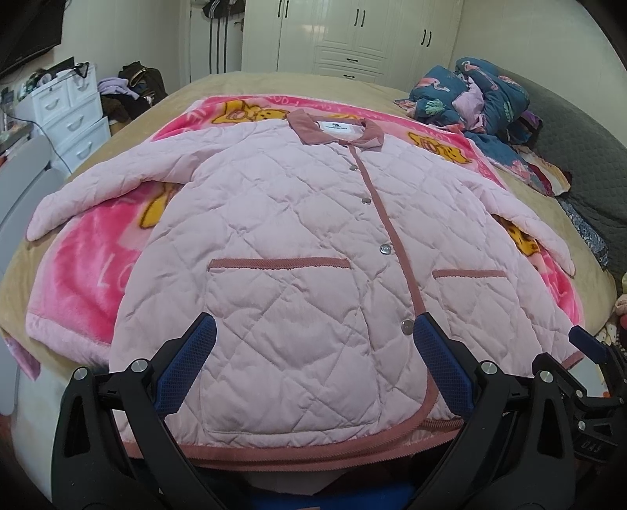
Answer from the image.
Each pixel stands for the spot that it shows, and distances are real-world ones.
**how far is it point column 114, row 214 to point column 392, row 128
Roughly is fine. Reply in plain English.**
The actual distance between point column 114, row 214 and point column 392, row 128 is close to 784 mm.

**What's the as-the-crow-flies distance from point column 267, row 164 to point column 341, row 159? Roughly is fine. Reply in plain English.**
The vector from point column 267, row 164 to point column 341, row 159 has a length of 145 mm.

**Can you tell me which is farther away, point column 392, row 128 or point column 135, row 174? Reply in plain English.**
In terms of distance to the camera, between point column 392, row 128 and point column 135, row 174 the larger belongs to point column 392, row 128.

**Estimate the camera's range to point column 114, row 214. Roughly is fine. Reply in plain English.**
Point column 114, row 214 lies at roughly 286 mm from the camera.

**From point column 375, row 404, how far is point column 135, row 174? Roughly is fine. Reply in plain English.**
Point column 135, row 174 lies at a distance from point column 375, row 404 of about 443 mm.

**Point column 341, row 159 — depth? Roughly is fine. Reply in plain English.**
In this image, the depth of point column 341, row 159 is roughly 438 mm.

